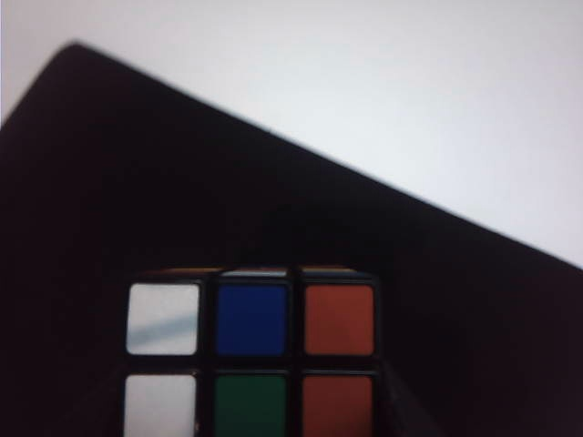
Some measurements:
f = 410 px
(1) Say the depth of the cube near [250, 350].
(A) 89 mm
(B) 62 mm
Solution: A
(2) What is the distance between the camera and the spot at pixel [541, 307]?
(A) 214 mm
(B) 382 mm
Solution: A
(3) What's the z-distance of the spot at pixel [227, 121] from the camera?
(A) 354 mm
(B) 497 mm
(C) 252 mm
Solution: C
